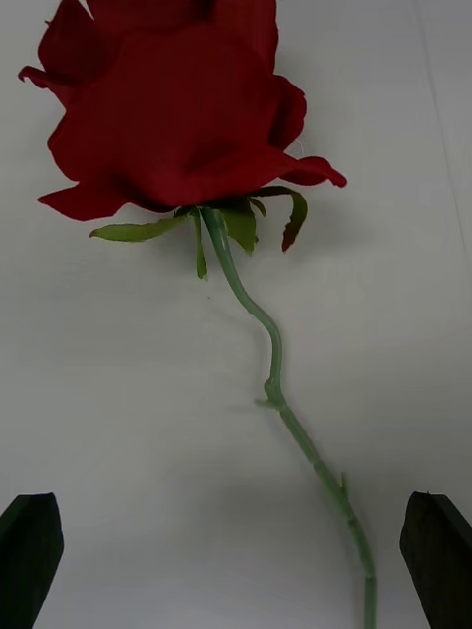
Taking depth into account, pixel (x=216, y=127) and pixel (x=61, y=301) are 10.9cm apart.
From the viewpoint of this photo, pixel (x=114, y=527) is 18.9cm away.
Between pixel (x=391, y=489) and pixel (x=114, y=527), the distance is 13.7cm.
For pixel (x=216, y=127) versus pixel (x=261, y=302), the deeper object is pixel (x=261, y=302).
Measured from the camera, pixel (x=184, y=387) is 17.6cm away.
